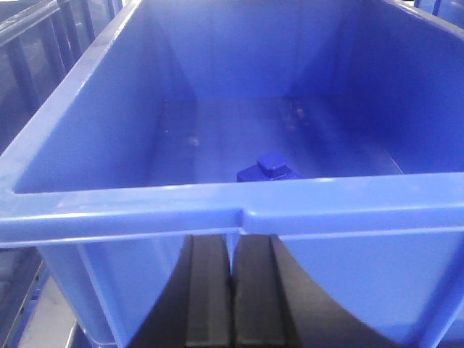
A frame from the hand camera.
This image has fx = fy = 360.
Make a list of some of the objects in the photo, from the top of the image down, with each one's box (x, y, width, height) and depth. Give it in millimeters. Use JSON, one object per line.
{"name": "blue plastic bin", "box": [0, 0, 464, 348], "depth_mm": 526}
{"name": "blue plastic object", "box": [237, 152, 64, 30], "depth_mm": 313}

